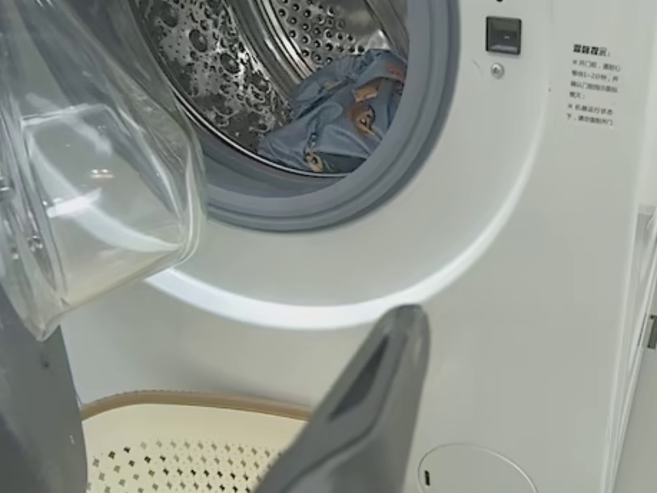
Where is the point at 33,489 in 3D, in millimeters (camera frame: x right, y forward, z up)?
(-103, 280, -87)

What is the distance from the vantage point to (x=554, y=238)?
457 millimetres

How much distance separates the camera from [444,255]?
523 mm

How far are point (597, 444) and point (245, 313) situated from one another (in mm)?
309

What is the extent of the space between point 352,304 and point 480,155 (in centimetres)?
17.2

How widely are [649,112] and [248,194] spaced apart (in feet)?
1.031

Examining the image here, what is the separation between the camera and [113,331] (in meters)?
0.704

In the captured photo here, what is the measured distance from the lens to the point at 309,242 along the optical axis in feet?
1.900

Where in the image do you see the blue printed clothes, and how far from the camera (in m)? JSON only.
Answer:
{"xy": [332, 113], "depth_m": 0.704}

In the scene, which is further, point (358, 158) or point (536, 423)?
point (358, 158)

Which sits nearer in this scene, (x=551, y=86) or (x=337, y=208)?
(x=551, y=86)

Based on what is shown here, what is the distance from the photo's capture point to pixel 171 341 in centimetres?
67.6

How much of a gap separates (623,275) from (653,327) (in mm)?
552

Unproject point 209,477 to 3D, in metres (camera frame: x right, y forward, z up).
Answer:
(-0.109, 0.691, -0.215)

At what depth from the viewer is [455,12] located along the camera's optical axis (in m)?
0.450

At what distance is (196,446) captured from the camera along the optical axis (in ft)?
2.243

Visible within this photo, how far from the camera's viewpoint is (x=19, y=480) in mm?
276

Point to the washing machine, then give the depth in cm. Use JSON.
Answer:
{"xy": [567, 222], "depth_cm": 44.9}
